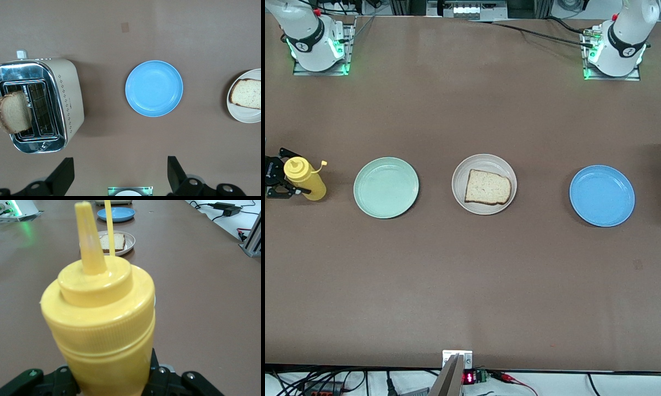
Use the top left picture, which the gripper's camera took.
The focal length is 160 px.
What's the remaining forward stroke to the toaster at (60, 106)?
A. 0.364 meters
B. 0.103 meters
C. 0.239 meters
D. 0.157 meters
C.
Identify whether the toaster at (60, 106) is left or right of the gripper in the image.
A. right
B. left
B.
